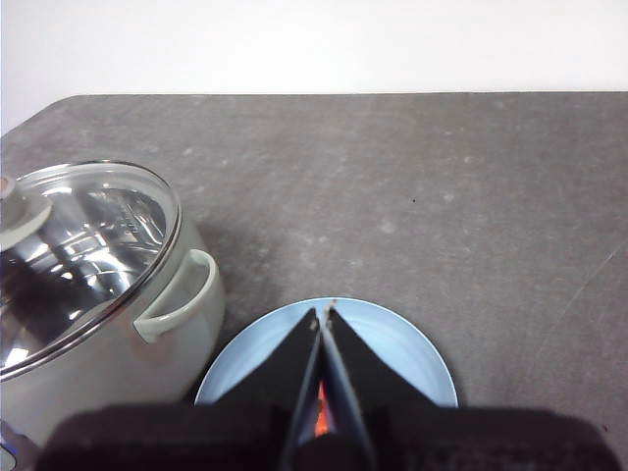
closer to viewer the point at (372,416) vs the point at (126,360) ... The point at (372,416)
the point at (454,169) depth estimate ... 570 millimeters
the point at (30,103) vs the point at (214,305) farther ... The point at (30,103)
